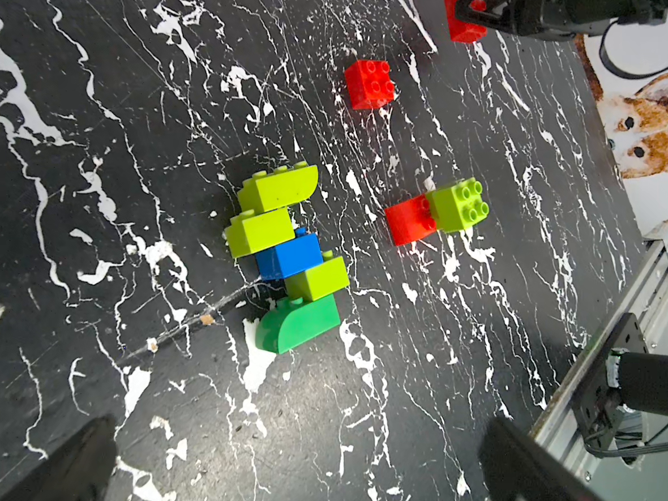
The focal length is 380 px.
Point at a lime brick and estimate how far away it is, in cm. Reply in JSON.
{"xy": [278, 190], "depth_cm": 23.0}
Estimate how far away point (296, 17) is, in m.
0.299
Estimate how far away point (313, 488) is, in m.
0.249
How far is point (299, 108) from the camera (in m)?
0.288
